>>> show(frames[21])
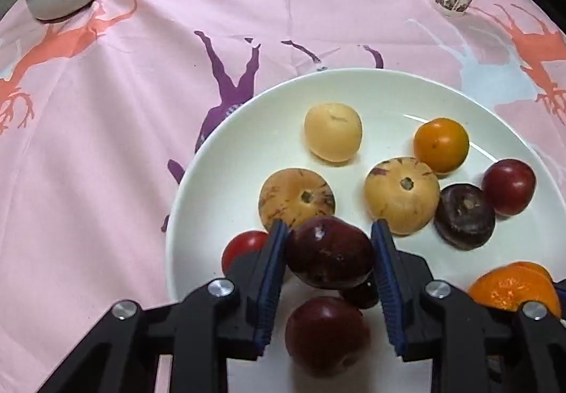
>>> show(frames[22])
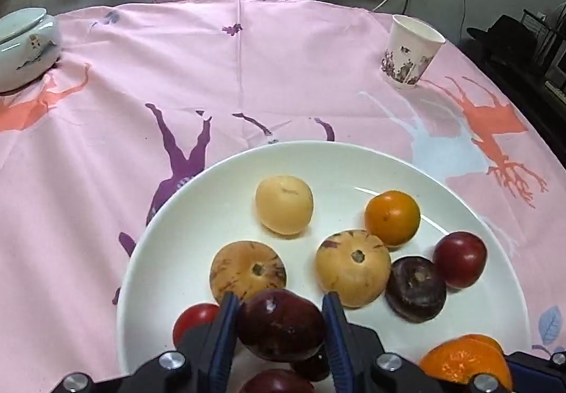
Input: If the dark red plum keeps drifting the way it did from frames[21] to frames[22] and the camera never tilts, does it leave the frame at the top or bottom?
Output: bottom
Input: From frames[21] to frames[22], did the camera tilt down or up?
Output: up
